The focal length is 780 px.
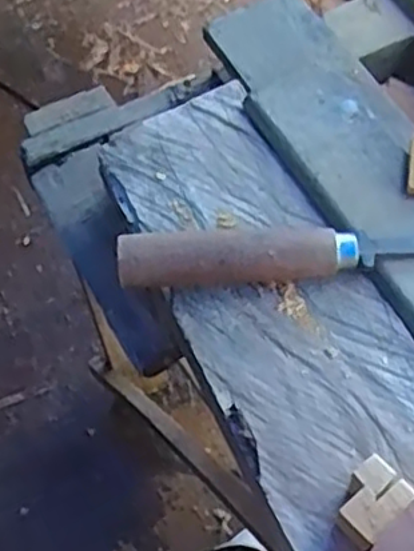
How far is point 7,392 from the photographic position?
1.147 meters

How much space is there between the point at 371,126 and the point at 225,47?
0.422 feet

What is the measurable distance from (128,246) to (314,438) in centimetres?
15.0

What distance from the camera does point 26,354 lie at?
3.843 ft

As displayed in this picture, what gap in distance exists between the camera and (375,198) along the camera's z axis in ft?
1.565

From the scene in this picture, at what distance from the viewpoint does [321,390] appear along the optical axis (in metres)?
0.431

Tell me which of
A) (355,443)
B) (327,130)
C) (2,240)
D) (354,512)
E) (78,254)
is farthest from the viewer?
(2,240)

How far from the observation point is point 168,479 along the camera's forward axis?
1.073 metres

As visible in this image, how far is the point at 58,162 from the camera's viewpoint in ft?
1.964

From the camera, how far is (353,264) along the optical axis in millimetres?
452

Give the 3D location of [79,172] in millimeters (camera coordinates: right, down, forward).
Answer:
(-95, -77, 590)

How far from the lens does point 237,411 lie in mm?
428

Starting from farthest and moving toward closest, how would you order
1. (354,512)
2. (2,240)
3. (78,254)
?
1. (2,240)
2. (78,254)
3. (354,512)

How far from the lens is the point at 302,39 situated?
0.565m

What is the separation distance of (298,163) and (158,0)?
1190mm

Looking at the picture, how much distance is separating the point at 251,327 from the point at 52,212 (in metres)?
0.208

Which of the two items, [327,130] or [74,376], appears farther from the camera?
[74,376]

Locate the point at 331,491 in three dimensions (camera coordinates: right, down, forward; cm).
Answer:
(6.5, 11.3, 40.0)

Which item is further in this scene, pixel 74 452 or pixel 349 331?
pixel 74 452

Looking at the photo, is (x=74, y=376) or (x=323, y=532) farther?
(x=74, y=376)

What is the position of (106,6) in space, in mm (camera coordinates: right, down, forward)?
(-201, -542, 1584)

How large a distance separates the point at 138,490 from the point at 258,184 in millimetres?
690

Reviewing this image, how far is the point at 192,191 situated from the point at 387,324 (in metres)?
0.153
